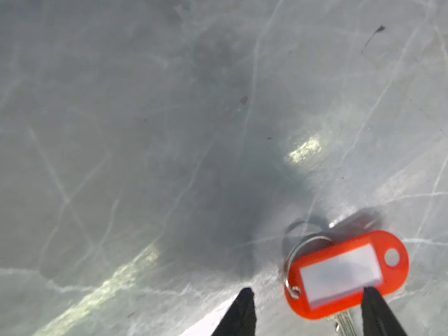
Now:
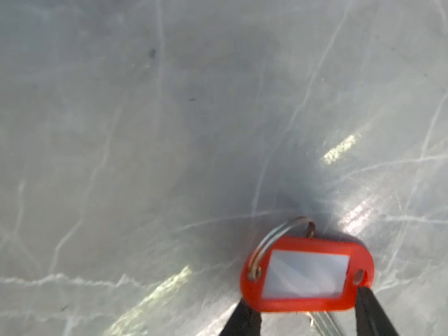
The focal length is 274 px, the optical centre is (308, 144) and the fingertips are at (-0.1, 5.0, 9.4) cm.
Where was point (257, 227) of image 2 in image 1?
[304, 244]
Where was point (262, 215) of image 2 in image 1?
[310, 235]
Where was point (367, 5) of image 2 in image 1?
[406, 76]
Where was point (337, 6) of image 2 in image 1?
[385, 75]
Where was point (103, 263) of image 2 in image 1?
[172, 274]
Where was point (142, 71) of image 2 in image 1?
[234, 113]
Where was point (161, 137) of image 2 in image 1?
[240, 167]
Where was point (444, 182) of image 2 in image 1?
[446, 213]
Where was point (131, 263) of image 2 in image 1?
[195, 275]
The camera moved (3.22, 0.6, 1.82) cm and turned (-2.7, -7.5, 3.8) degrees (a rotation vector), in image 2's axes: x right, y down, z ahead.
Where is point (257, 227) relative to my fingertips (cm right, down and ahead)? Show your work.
Match in image 1: (304, 244)
Lens distortion: small
Without the rotation = (304, 244) rotated by (2.7, 7.5, -3.8) degrees = (346, 229)
Parallax in x = 346 - 257 = 89 px
Pixels from centre = 346 - 308 = 38 px
Depth = (focal length * move right - pixels from centre * move ahead) / parallax = (274 * 3.22 - 38 * 1.82) / 89 = (882.28 - 69.16) / 89 = 813.12 / 89 = 9.1 cm
Right of the camera: about -1.7 cm
Down from the camera: about 2.6 cm
Offset = (right, down, depth) - fingertips = (-1.7, 2.6, 9.1) - (-0.1, 5.0, 9.4) = (-1.6, -2.4, -0.3) cm
Would the fingertips close on that exact spot? no
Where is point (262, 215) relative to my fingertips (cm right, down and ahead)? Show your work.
Match in image 1: (310, 235)
Lens distortion: small
Without the rotation = (310, 235) rotated by (2.7, 7.5, -3.8) degrees = (351, 220)
Parallax in x = 351 - 262 = 89 px
Pixels from centre = 351 - 308 = 43 px
Depth = (focal length * move right - pixels from centre * move ahead) / parallax = (274 * 3.22 - 43 * 1.82) / 89 = (882.28 - 78.26) / 89 = 804.02 / 89 = 9.0 cm
Right of the camera = (x - centre x) * depth / focal length = (262 - 308) * 9.0 / 274 = -1.5 cm
Down from the camera = (y - centre y) * depth / focal length = (215 - 144) * 9.0 / 274 = 2.3 cm
Offset = (right, down, depth) - fingertips = (-1.5, 2.3, 9.0) - (-0.1, 5.0, 9.4) = (-1.4, -2.7, -0.4) cm
Would the fingertips close on that exact spot? no
